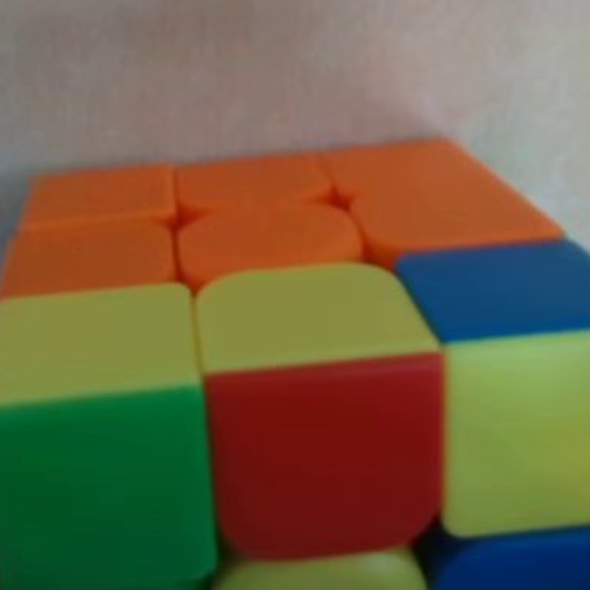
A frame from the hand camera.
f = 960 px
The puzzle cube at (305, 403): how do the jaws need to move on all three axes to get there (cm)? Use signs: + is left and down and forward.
(-0.2, -2.8, -3.0)
